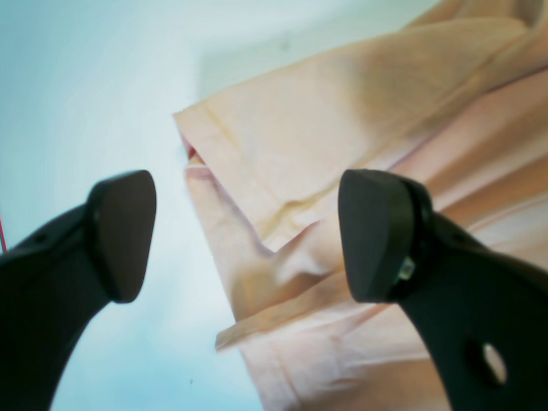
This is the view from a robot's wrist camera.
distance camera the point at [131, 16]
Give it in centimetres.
26 centimetres
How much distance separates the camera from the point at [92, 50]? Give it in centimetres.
29 centimetres
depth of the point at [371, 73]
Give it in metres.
0.16 metres
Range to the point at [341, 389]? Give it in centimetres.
17 centimetres
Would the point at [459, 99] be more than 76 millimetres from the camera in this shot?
Yes
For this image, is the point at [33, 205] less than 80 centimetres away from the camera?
Yes
